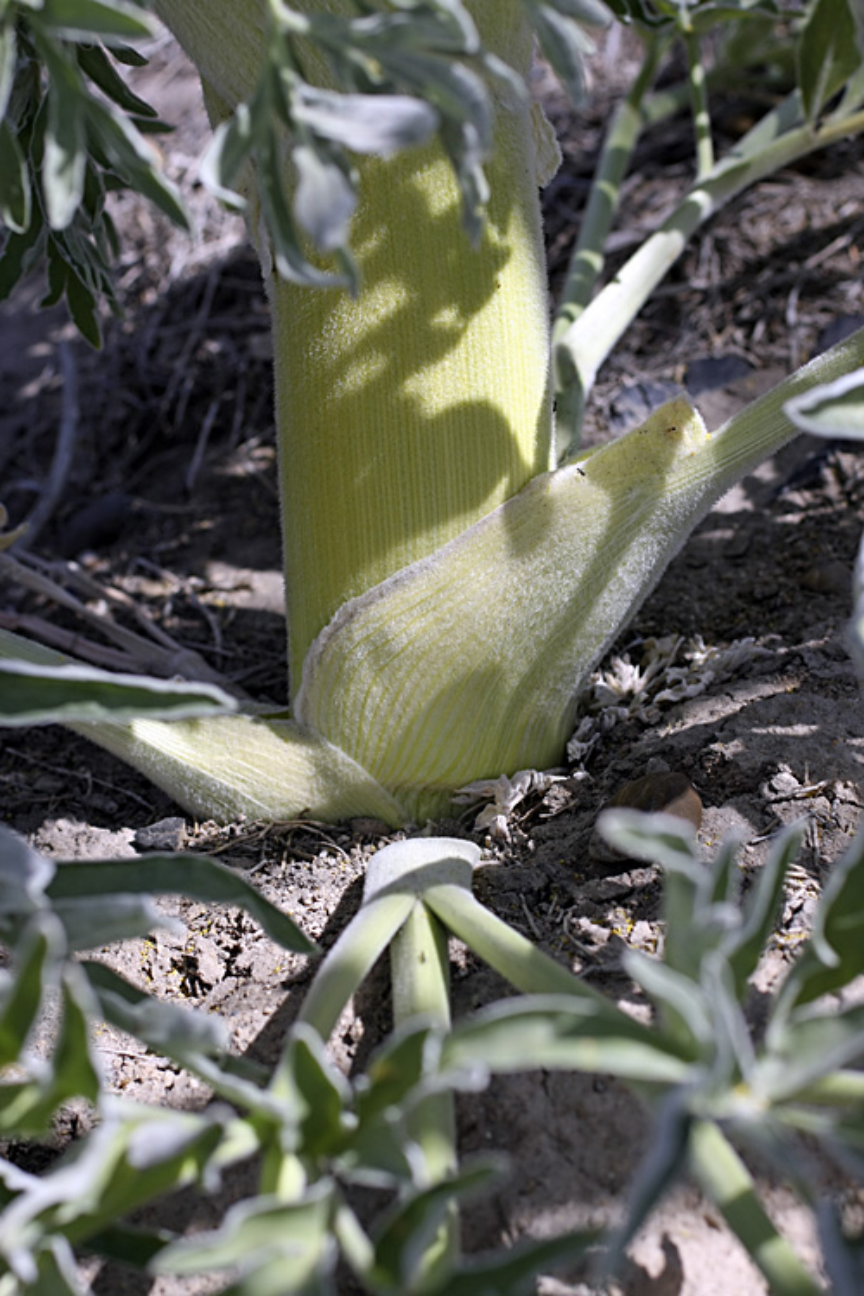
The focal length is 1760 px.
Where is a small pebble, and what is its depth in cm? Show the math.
Position in the image: (650, 802)
Edges: (588, 847), (690, 781)
Apparent span = sqrt((690 - 588)^2 + (847 - 781)^2) = 121 px
Real span ≈ 3.1 cm
Distance from the camera = focal length * real span / apparent span = 1760 * 3.1 / 121 = 45.1 cm
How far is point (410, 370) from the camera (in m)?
0.463
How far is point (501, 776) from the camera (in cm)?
48.9
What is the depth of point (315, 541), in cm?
48.2
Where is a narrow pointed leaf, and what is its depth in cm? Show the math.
Position in the image: (560, 1041)
Edges: (451, 1032), (688, 1063)
Apparent span = sqrt((688 - 451)^2 + (1063 - 1032)^2) = 239 px
Real span ≈ 4.3 cm
Distance from the camera = focal length * real span / apparent span = 1760 * 4.3 / 239 = 31.7 cm
